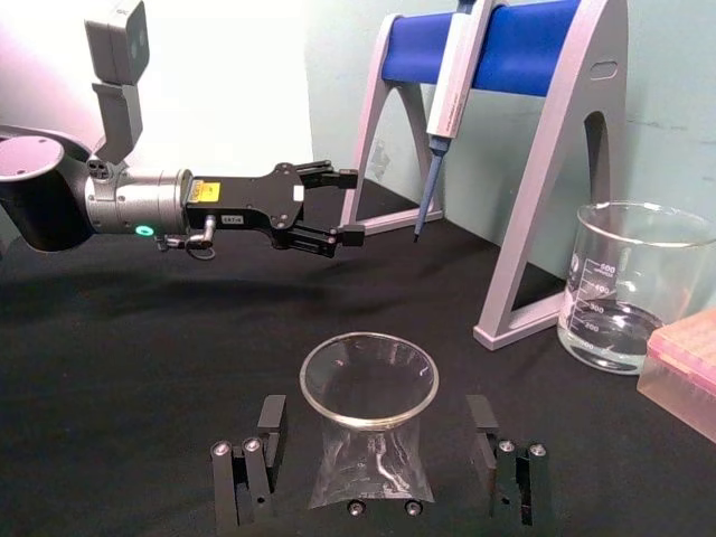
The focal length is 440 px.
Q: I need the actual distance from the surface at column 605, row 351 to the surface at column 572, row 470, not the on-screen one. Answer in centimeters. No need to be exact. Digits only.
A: 11
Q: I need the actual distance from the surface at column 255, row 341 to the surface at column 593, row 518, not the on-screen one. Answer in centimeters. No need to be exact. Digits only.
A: 29
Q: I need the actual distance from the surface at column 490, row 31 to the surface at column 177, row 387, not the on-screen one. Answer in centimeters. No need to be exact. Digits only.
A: 40
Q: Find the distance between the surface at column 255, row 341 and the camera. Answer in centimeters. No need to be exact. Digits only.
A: 40
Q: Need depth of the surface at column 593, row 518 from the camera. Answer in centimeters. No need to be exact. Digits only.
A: 25
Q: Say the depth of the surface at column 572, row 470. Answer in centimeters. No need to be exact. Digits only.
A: 27
